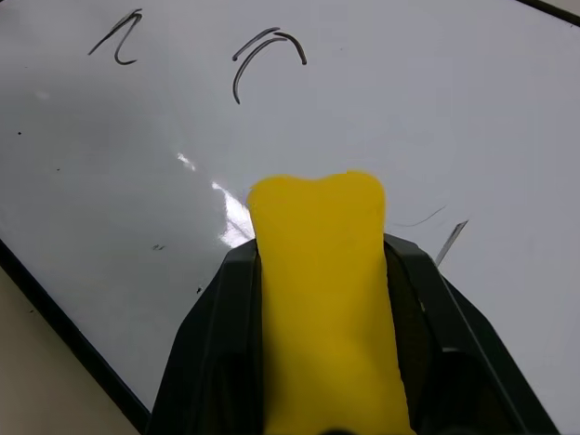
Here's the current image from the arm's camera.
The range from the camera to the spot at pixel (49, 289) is 12 centimeters.
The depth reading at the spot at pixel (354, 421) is 7 centimeters.
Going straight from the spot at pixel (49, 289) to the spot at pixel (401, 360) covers 11 centimeters.
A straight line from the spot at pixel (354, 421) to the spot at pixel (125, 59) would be 16 centimeters long.
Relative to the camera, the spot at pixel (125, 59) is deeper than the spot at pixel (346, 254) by 7 centimeters.
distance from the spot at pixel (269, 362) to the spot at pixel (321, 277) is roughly 2 centimeters
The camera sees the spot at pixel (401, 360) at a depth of 7 centimeters.
